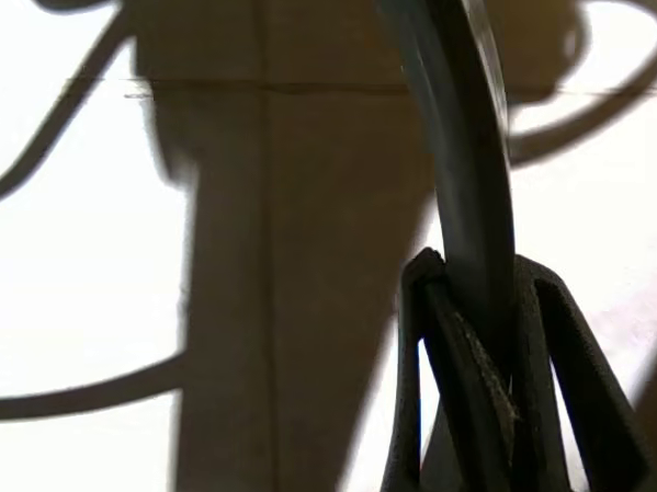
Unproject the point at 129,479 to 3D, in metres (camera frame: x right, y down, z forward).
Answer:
(-0.083, 0.099, 0.306)

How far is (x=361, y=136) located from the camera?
21.2 cm

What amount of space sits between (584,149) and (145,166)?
0.136 m

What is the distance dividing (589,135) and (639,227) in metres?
0.054

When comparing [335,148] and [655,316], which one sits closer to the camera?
[335,148]

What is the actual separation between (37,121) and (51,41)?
0.075ft

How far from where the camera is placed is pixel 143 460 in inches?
11.74

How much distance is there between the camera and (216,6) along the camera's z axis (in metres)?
0.182

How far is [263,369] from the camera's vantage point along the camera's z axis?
0.896 feet

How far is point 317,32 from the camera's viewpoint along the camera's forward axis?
0.621 feet

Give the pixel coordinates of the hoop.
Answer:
(457,126)

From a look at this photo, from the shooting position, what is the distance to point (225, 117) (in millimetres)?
202

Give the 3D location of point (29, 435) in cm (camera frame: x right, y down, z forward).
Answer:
(-11.0, 7.2, 27.7)

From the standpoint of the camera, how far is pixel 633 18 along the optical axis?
19.7cm

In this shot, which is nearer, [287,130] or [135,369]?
[287,130]

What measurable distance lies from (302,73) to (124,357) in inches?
4.84

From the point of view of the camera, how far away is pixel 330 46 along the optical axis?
7.57 inches
